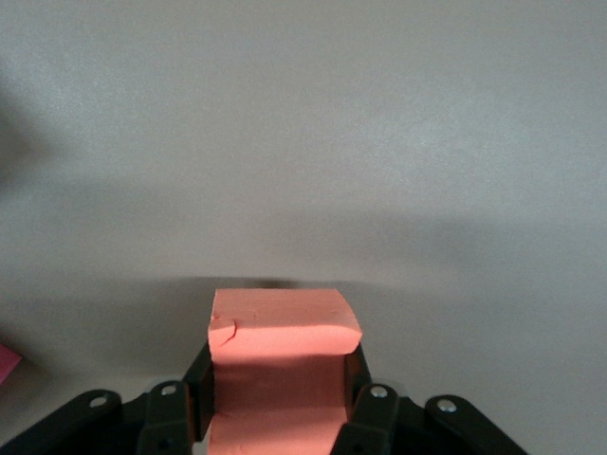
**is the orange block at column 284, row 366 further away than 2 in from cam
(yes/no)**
yes

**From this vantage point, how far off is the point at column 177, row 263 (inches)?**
approx. 8.6 in

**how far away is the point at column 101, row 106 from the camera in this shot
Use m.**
approx. 0.199 m

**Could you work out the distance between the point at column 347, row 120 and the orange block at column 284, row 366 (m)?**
approx. 0.148 m

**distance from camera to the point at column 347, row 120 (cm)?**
approx. 22.1 cm

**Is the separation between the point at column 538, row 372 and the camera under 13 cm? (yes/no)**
no

